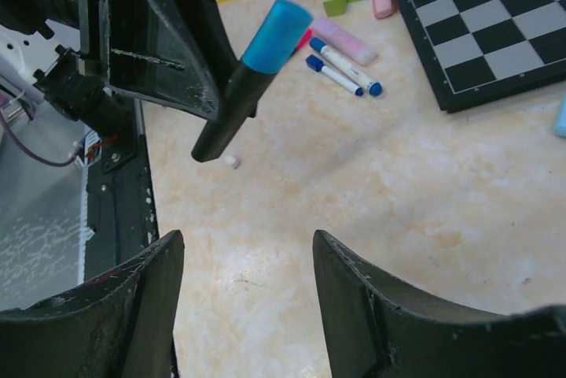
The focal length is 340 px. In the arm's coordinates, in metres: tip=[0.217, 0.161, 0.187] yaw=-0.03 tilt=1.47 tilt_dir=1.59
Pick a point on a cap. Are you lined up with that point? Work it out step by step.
Cap: pixel (314, 63)
Spot straight below the gripper: (340, 323)
Gap right in the image ≈ 0.016 m, after correcting for the viewing angle (in raw pixels, the point is left of the landing spot)
Gap up in the image ≈ 0.317 m
Image right, in the arm's axes = (cos(yaw), sin(yaw)) = (cos(-0.03), sin(-0.03)) = (1.000, -0.030)
Image up, in the arm's axes = (-sin(yaw), cos(yaw)) = (0.030, 1.000)
Move = gap right × image right + gap up × image up = 0.016 × (1.000, -0.030) + 0.317 × (0.030, 1.000) = (0.026, 0.317) m
Target = tip + move = (0.217, 0.161) + (0.026, 0.317) = (0.243, 0.478) m
Length of the move = √(0.026² + 0.317²) = 0.318 m
Lined up (within 0.02 m)? 0.318 ≥ 0.02, so no
